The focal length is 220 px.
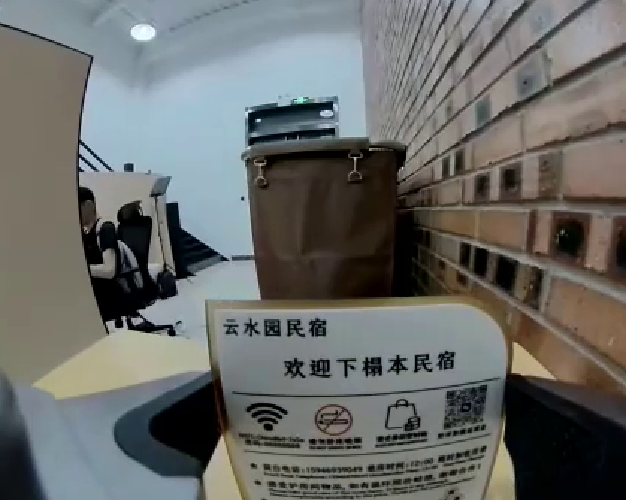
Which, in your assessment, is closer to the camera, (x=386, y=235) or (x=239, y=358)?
(x=239, y=358)

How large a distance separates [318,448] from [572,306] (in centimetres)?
23.8

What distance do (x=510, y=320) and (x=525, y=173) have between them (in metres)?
0.188

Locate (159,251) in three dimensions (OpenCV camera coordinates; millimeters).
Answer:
(-2355, -5, 3265)

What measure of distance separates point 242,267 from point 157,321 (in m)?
2.064

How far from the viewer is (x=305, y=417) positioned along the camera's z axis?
0.221ft

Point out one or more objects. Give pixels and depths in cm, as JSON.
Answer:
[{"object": "card stand", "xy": [360, 403], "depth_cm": 6.5}]

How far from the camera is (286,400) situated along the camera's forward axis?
0.227 ft

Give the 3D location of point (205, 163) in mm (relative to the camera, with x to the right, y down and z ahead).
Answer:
(-2214, -1744, 4434)

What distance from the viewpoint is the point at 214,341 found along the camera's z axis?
7.7 cm

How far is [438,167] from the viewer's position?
1.557 ft

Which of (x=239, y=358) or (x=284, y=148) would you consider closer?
(x=239, y=358)

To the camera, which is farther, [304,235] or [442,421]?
[304,235]

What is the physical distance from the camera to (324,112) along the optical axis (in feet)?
12.934

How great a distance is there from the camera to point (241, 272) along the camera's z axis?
3748 millimetres

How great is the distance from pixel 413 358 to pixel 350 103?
15.305ft

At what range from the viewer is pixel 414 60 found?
569 millimetres

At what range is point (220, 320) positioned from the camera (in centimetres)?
7.8
